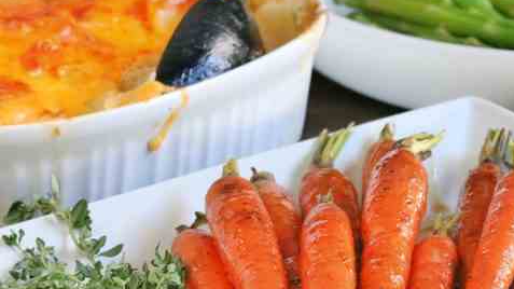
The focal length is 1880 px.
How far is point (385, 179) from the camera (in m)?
0.787
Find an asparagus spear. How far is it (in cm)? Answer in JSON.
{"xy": [459, 22], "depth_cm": 101.9}
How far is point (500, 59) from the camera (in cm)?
92.7
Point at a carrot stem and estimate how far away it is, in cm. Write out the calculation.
Pixel: (420, 143)
Edges: (396, 147), (441, 140)
Size in the image = sqrt((441 - 396)**2 + (147 - 140)**2) = 46 px
Real size ~ 2.0 cm
Depth = focal length * real size / size in the image = 1880 * 2.0 / 46 = 81.7 cm
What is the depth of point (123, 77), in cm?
86.6
